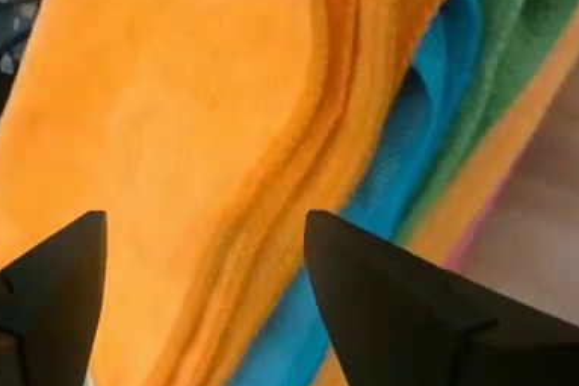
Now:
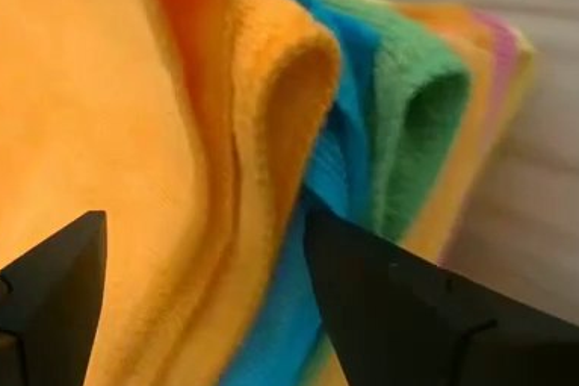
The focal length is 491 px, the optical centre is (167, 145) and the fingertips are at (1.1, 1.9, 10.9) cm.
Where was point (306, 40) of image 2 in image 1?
out of view
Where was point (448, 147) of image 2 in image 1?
[560, 32]
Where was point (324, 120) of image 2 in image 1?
out of view
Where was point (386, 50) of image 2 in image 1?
out of view
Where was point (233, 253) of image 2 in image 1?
[342, 130]
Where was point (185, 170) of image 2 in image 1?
[302, 51]
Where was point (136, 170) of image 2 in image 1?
[251, 51]
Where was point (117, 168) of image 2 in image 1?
[228, 51]
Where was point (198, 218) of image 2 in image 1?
[311, 96]
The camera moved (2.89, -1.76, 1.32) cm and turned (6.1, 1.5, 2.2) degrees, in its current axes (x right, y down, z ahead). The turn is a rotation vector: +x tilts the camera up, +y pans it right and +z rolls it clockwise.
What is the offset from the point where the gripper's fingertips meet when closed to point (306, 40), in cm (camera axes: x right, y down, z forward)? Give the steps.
In image 1: out of view, so can't triangulate
Depth by eye: about 9.5 cm
Right of the camera = (x - centre x) * depth / focal length = (306 - 167) * 9.5 / 491 = 2.7 cm
Down from the camera = (y - centre y) * depth / focal length = (40 - 145) * 9.5 / 491 = -2.0 cm
From the fingertips = (right, down, depth) - fingertips = (2.7, -2.0, 9.5) - (1.1, 1.9, 10.9) = (1.6, -3.9, -1.4) cm
Between the fingers? no
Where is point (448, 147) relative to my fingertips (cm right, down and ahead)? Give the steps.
In image 1: (560, 32)
Lens distortion: small
With the camera's turn undone = (560, 32) rotated by (-6.1, -1.5, -2.2) degrees = (528, 74)
Shift in x = 528 - 448 = 80 px
Pixels from centre = 528 - 167 = 361 px
Depth = (focal length * move right - pixels from centre * move ahead) / shift = (491 * 2.89 - 361 * 1.32) / 80 = (1418.99 - 476.52) / 80 = 942.47 / 80 = 11.8 cm
Right of the camera = (x - centre x) * depth / focal length = (448 - 167) * 11.8 / 491 = 6.8 cm
Down from the camera = (y - centre y) * depth / focal length = (147 - 145) * 11.8 / 491 = 0.0 cm
From the fingertips = (right, down, depth) - fingertips = (6.8, 0.0, 11.8) - (1.1, 1.9, 10.9) = (5.7, -1.9, 0.9) cm
Between the fingers? no
